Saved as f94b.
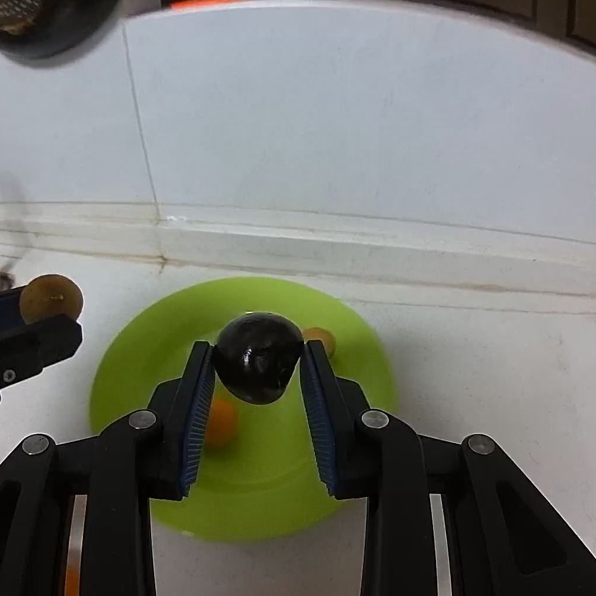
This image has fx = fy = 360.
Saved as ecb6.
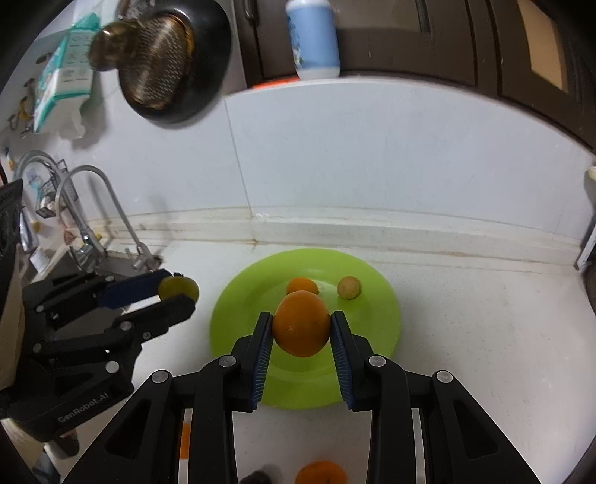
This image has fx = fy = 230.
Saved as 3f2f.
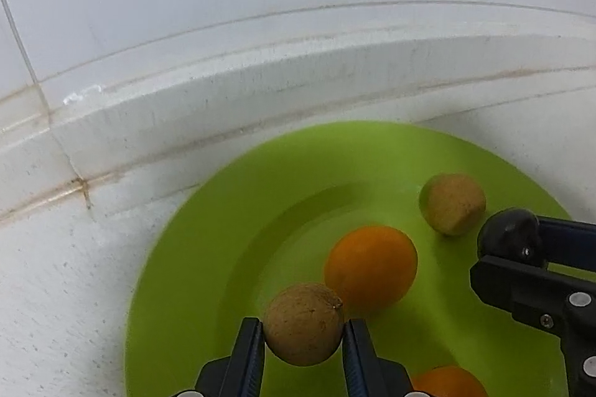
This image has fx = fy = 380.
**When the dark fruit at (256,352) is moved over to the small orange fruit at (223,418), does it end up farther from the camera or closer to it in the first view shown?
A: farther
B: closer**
A: farther

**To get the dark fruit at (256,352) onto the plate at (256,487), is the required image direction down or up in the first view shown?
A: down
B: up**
A: down

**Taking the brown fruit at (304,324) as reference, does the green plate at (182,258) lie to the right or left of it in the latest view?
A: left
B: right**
A: left

